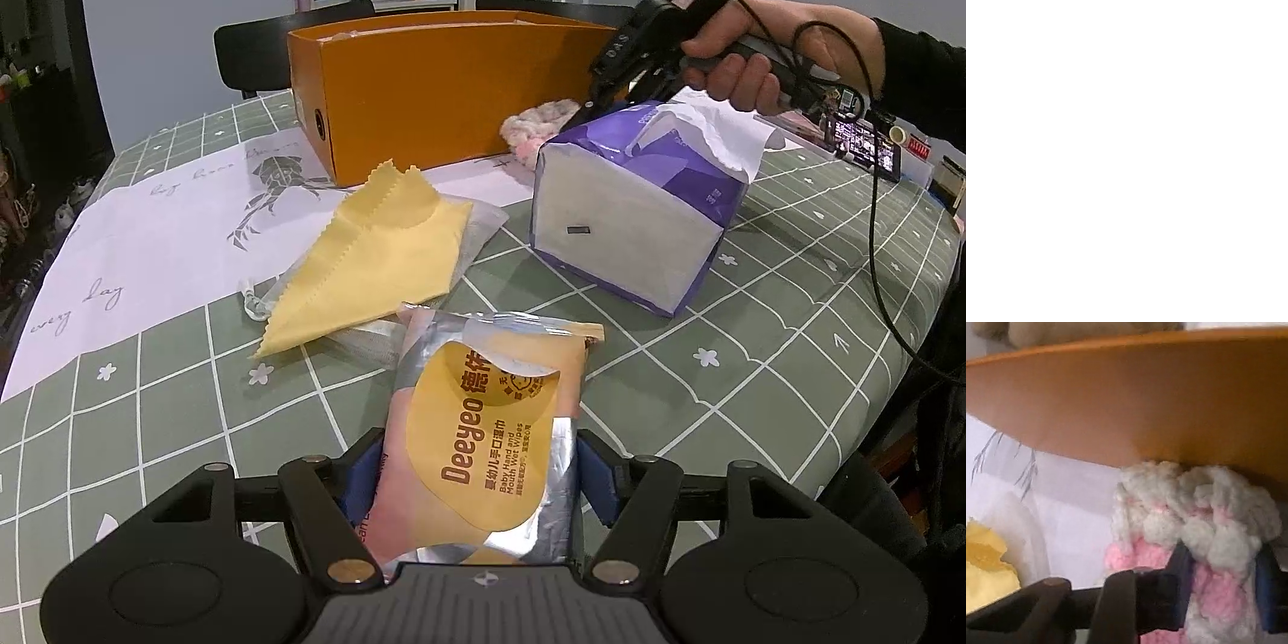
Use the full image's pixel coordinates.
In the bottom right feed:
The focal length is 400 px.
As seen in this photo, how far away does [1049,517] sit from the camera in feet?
0.883

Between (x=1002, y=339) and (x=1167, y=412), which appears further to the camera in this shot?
(x=1002, y=339)

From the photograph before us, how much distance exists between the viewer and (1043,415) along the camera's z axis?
178 millimetres

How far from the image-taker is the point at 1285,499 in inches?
6.33

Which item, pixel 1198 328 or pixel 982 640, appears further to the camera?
pixel 1198 328

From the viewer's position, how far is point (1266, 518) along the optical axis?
0.127m

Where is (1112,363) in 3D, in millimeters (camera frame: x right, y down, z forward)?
(-4, -28, 95)

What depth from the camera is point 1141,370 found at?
9.2 centimetres

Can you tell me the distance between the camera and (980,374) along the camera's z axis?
15.0cm

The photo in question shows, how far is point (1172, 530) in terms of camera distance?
13.5 centimetres

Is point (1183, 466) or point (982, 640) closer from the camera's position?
point (982, 640)

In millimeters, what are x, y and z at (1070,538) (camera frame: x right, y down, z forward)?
(-36, 34, 249)

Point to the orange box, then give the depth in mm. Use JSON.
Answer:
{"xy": [1286, 417], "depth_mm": 88}

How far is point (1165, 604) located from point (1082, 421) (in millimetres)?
88

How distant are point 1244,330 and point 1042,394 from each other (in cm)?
9.4

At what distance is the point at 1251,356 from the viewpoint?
6.8 centimetres

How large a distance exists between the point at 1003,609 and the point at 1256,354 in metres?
0.073

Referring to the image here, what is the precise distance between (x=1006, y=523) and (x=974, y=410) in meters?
0.097
